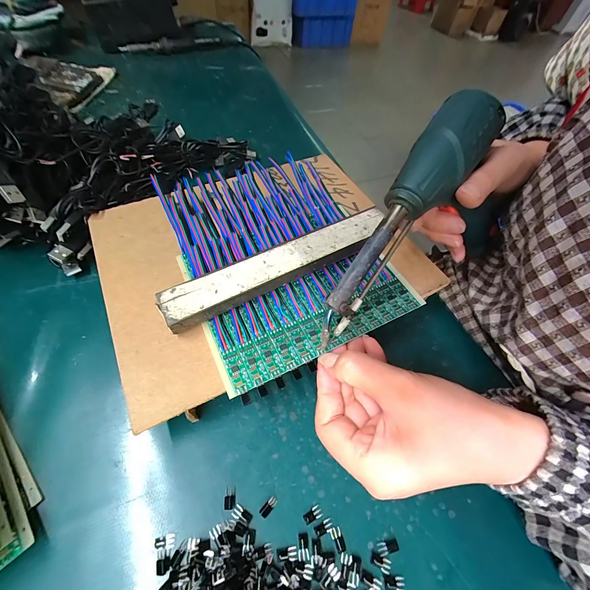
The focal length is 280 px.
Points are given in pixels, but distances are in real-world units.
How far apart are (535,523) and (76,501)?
27.3 cm

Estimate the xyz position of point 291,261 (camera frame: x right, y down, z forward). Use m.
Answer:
(-0.002, -0.025, 0.214)

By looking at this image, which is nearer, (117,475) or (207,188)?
(117,475)

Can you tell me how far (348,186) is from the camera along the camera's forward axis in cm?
30.7

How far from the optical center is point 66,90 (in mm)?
422

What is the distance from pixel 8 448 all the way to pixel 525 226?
1.279 ft

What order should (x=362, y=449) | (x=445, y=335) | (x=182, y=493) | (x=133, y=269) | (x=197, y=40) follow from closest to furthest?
(x=362, y=449), (x=182, y=493), (x=133, y=269), (x=445, y=335), (x=197, y=40)

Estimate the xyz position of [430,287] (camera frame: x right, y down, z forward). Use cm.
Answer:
(11.4, -0.6, 23.6)

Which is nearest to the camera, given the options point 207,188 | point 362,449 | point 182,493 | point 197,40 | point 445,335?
point 362,449

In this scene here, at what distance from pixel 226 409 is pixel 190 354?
5.1 centimetres

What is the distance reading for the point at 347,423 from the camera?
0.173 meters

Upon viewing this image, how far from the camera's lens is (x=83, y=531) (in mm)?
168

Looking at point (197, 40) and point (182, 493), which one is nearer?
point (182, 493)

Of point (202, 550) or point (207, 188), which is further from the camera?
point (207, 188)

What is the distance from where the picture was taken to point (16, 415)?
19.7 centimetres

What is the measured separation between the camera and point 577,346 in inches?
6.68

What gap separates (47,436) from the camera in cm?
19.2

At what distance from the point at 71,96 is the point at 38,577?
0.557 m

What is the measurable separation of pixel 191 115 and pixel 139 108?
7.3cm

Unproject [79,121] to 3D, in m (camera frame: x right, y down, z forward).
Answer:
(-0.239, -0.193, 0.311)

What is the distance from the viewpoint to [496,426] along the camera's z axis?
137 mm

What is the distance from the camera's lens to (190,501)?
0.582 ft

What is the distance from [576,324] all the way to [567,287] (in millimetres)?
23
